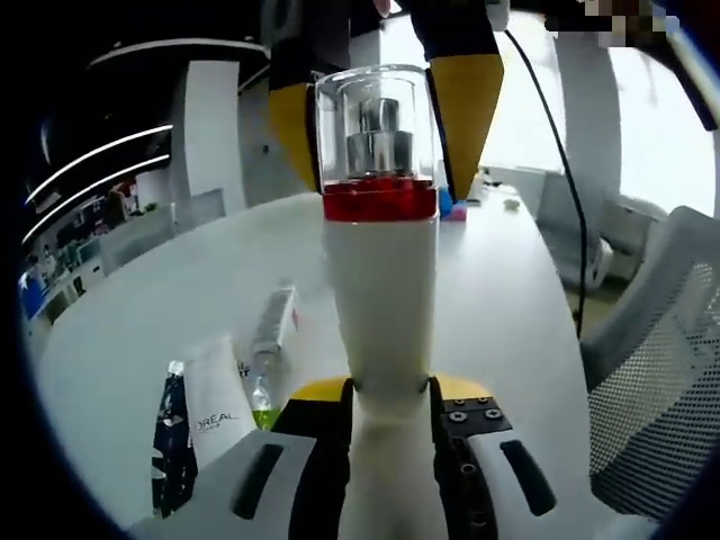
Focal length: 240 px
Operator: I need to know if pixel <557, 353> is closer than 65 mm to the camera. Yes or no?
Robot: no
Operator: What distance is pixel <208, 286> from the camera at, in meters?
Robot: 0.291 m
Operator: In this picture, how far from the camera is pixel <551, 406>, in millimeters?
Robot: 114 mm
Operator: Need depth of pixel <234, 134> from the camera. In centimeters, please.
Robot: 186.8 cm
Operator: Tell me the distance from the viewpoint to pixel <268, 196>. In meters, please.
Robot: 2.703 m
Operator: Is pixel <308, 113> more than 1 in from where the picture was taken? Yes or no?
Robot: yes
